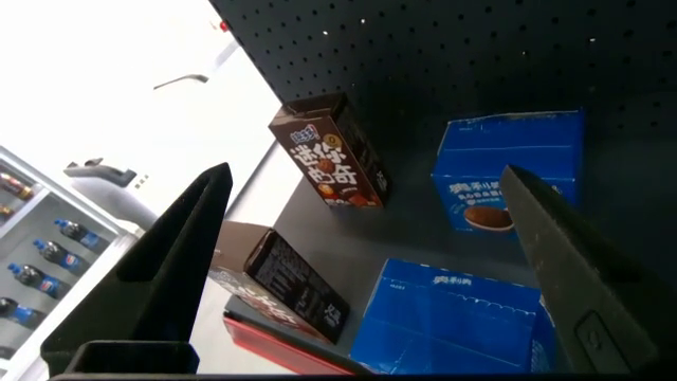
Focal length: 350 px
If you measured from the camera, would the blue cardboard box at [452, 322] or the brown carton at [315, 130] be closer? The blue cardboard box
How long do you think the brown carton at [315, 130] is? 0.151 m
